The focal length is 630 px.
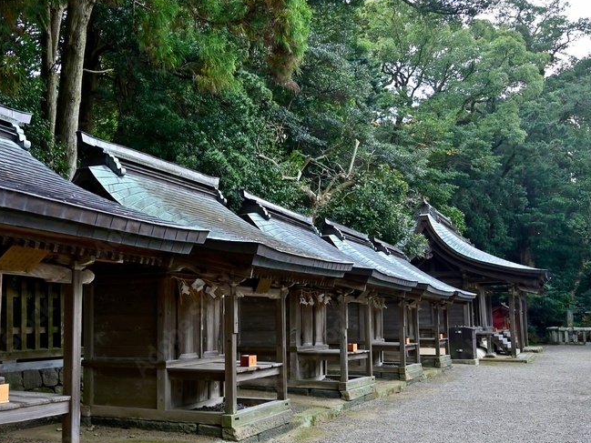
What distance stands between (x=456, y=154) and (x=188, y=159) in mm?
23465

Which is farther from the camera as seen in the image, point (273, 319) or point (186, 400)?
point (273, 319)

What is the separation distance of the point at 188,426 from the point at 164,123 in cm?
901

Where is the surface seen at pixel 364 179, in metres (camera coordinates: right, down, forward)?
(2.23, -1.36, 21.00)

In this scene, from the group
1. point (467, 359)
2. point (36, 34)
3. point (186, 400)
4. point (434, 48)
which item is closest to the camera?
point (186, 400)

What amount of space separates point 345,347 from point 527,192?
29.5 meters

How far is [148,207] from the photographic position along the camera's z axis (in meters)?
7.76

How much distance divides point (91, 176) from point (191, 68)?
7.42 meters

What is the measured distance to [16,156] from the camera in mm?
6032

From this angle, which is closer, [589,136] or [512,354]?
[512,354]

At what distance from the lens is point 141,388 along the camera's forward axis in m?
7.97

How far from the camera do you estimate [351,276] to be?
1136 centimetres

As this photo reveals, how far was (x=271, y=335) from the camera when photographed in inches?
456

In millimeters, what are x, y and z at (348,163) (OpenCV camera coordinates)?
(1820, -2033, 22485)

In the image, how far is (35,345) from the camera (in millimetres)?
8641

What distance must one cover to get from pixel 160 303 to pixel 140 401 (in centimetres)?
132

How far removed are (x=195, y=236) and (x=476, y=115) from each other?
34666mm

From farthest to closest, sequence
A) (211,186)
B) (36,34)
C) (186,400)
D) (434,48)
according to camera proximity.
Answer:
(434,48)
(36,34)
(211,186)
(186,400)

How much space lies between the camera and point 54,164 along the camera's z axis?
1051 centimetres

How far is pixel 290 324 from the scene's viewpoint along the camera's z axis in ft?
39.5

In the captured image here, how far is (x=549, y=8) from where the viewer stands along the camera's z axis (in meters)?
45.5

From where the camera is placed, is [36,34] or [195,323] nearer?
[195,323]

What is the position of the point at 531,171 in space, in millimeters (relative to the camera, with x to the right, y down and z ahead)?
(13038, -2757, 36734)
